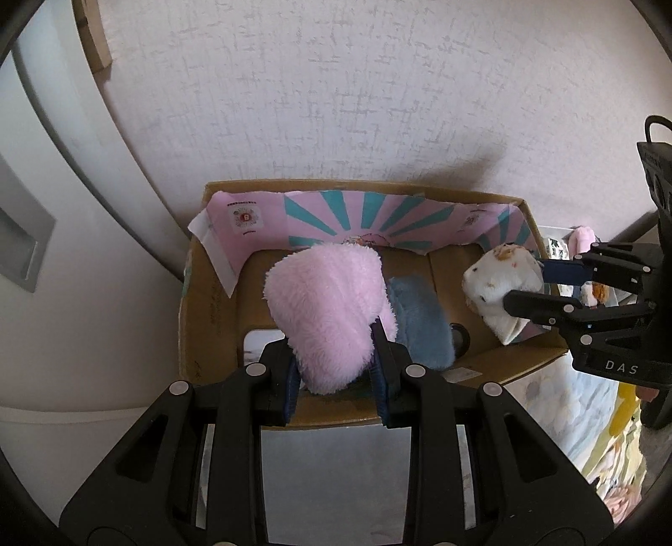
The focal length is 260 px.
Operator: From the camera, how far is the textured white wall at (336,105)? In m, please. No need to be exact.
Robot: 0.17 metres
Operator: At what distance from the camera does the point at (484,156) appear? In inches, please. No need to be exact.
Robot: 7 inches
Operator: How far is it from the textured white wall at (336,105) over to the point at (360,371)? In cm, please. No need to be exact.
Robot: 19 centimetres
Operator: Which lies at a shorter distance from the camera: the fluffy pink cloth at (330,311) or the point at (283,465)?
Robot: the fluffy pink cloth at (330,311)
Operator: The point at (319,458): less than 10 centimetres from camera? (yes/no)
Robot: no
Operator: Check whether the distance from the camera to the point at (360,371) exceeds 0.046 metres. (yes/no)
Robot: yes
